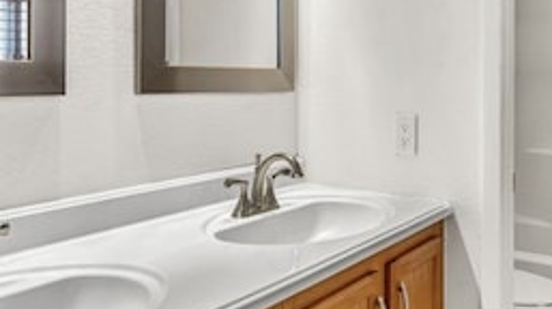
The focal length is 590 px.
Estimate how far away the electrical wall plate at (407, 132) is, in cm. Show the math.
Edge pixels: (407, 113), (407, 156)
True size ~ 12.7 cm
Size in pixels = 156 - 113 = 43 px
Distance from the camera = focal length * true size / size in pixels = 590 * 12.7 / 43 = 174.3 cm
